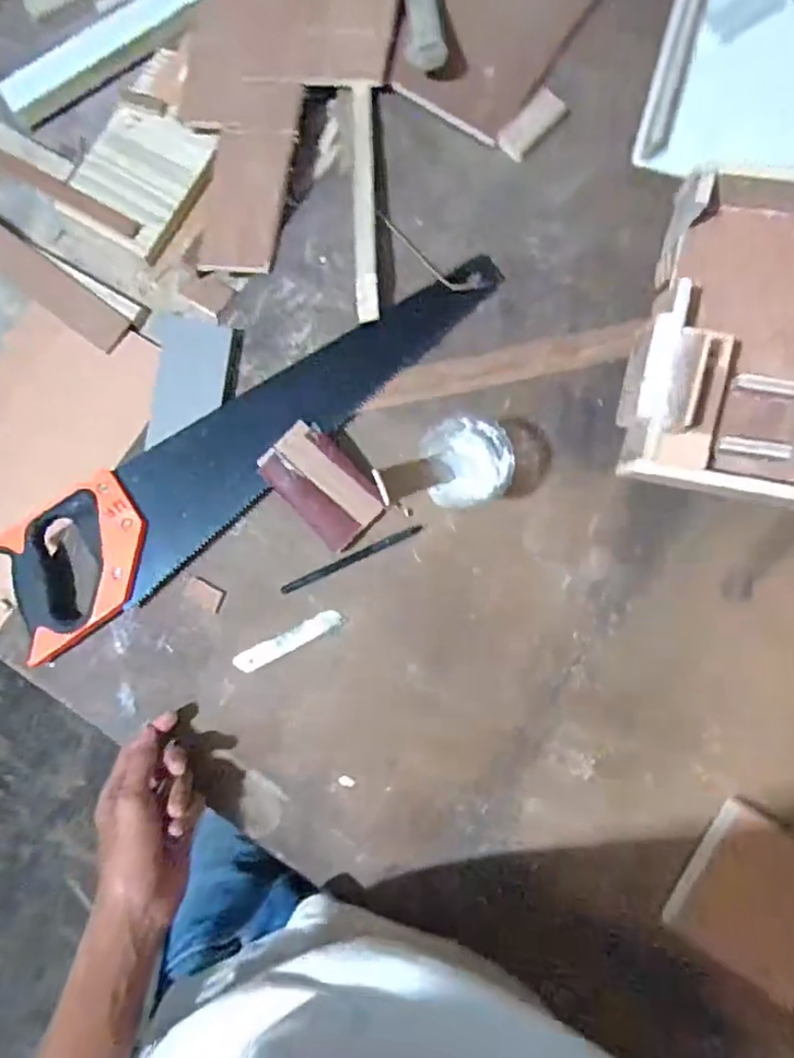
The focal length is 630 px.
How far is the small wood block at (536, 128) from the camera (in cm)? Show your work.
Opposite edges: (558, 96), (503, 153)
Physical size across the view ≈ 7.4 cm
Size in the image = sqrt((558 - 503)^2 + (153 - 96)^2) = 79 px
Distance = focal length * physical size / size in the image = 630 * 7.4 / 79 = 59.0 cm
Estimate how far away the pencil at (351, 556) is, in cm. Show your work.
Opposite edges: (280, 591), (422, 525)
Physical size across the view ≈ 14.0 cm
Size in the image = sqrt((422 - 280)^2 + (591 - 525)^2) = 157 px
Distance = focal length * physical size / size in the image = 630 * 14.0 / 157 = 56.2 cm
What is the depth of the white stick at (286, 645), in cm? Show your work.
Opposite edges: (235, 668), (341, 615)
Physical size across the view ≈ 10.5 cm
Size in the image = sqrt((341 - 235)^2 + (668 - 615)^2) = 119 px
Distance = focal length * physical size / size in the image = 630 * 10.5 / 119 = 55.6 cm
